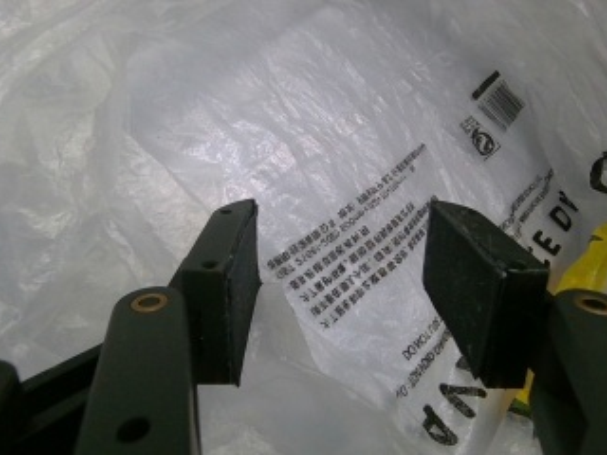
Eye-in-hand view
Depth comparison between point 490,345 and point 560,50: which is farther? The more distant is point 560,50.
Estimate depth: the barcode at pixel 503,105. Approximately 8.8 inches.
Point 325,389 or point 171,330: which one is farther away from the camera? point 325,389
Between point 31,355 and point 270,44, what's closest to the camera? Should be point 31,355.
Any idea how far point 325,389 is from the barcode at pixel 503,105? It comes to 7.3 inches.
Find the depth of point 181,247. Maybe 4.9 inches.
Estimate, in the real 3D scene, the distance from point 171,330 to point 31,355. Roughly 2.5 inches in a straight line.
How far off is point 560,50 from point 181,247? Straight line: 8.4 inches.
